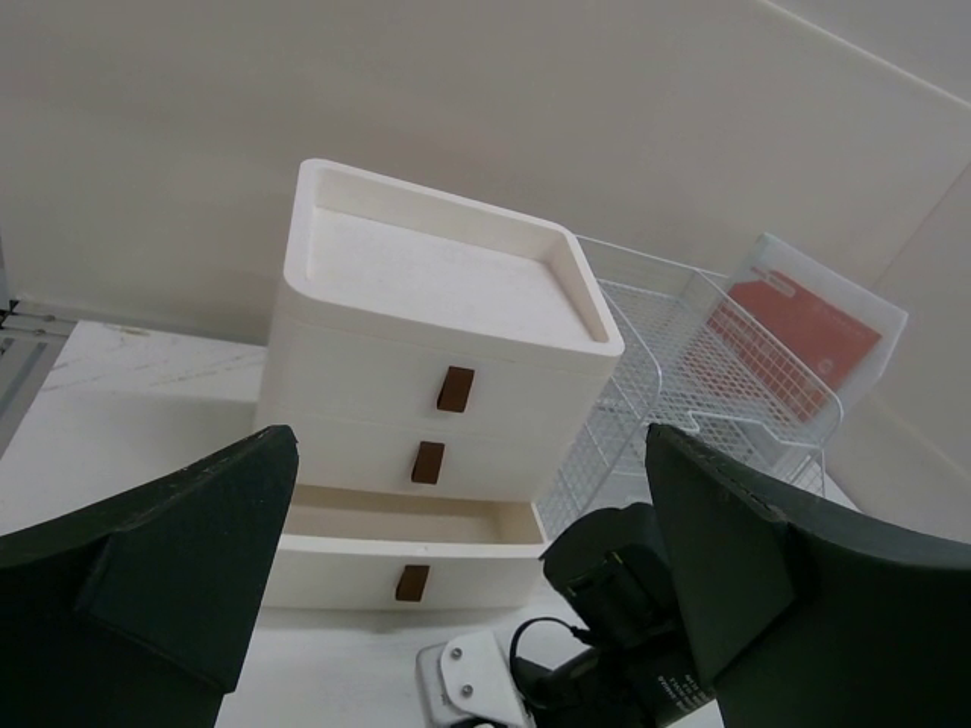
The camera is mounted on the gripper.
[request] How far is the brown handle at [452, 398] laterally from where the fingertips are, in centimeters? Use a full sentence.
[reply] Measured left/right from the fingertips, the brown handle at [452, 398] sits 2.1 cm to the left.
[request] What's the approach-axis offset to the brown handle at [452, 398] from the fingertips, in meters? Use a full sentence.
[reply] The forward offset of the brown handle at [452, 398] from the gripper's fingertips along the gripper's pointing direction is 0.187 m.
